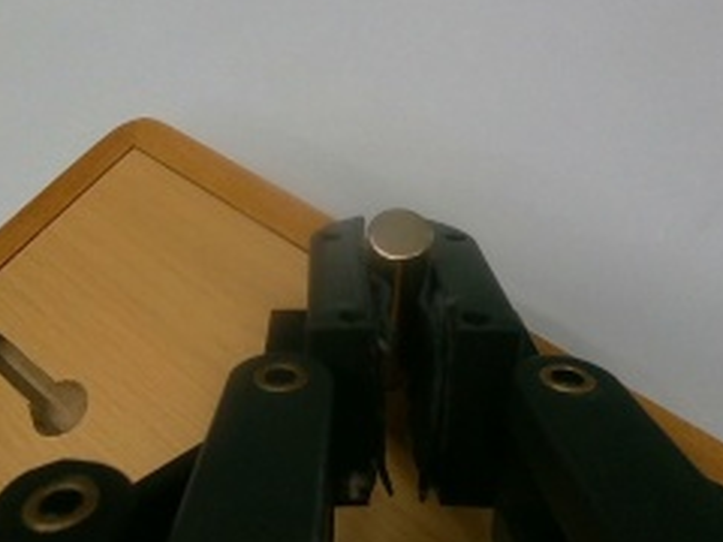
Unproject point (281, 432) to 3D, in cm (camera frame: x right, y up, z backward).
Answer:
(-0.8, -1.5, -6.3)

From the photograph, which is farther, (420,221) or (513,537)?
(420,221)

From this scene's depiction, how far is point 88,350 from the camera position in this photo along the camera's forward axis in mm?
120

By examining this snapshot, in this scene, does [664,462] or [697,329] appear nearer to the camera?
[664,462]

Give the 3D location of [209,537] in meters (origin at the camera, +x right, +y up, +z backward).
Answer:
(-0.012, -0.021, -0.051)

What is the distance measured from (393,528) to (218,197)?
78mm

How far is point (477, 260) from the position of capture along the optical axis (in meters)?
0.09

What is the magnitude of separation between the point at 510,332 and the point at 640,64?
133 mm

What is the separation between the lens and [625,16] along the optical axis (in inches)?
7.41

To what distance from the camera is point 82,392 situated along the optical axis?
0.12 meters

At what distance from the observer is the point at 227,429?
0.06m

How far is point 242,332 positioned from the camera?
119 mm

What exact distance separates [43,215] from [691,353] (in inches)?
5.42

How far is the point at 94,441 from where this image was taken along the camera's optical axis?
0.364 feet

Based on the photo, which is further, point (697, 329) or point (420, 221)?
point (697, 329)

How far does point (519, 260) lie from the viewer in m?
0.15

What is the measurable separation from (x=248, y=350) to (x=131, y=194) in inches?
1.88
